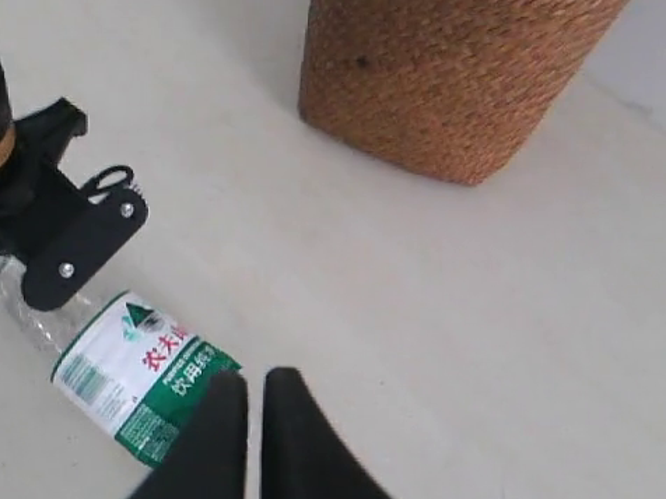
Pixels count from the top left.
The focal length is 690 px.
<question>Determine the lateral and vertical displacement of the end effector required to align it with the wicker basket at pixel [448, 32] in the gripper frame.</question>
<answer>Adjust 11.3 cm right and 4.1 cm up.</answer>
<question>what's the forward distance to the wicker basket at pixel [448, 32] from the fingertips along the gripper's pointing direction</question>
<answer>Estimated 31.8 cm.</answer>
